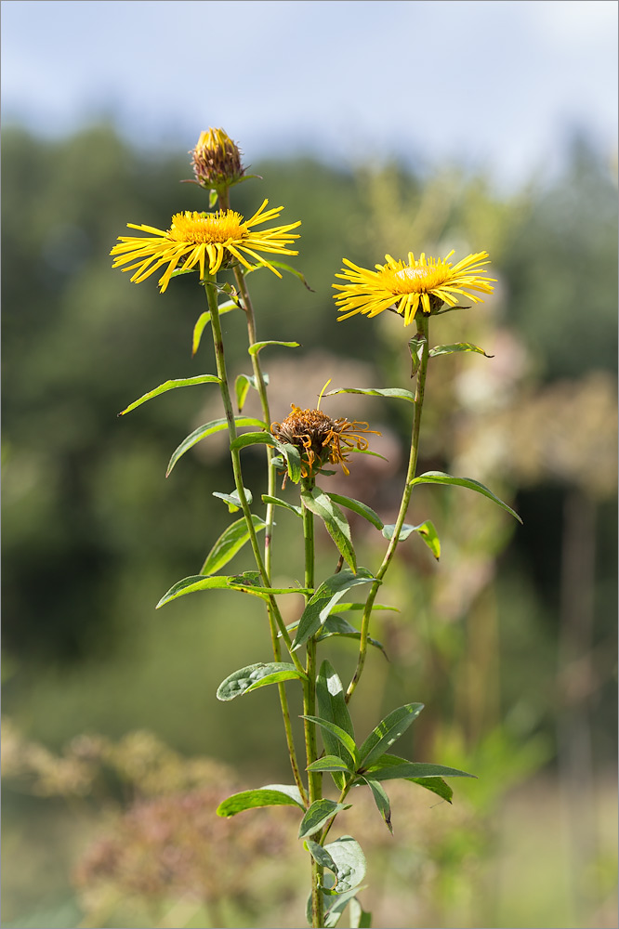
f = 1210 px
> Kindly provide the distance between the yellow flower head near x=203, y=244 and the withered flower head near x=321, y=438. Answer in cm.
4.5
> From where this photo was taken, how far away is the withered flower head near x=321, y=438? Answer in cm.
24.1
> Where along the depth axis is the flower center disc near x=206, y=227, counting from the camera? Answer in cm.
23.0
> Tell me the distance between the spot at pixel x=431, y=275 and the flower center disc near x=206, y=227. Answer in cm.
4.4
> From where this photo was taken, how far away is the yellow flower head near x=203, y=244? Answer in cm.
22.5
